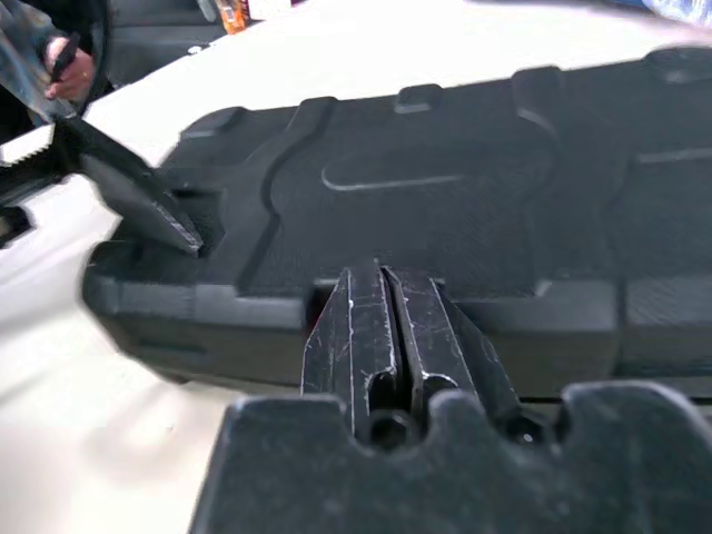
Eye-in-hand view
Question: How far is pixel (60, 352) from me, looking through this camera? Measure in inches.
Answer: 8.2 inches

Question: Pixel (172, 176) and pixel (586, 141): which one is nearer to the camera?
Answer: Pixel (586, 141)

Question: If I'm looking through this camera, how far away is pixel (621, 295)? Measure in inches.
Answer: 4.1 inches

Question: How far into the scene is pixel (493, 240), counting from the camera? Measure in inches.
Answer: 4.8 inches

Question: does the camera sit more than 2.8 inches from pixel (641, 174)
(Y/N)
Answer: Y

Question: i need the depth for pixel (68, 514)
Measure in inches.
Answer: 5.9 inches

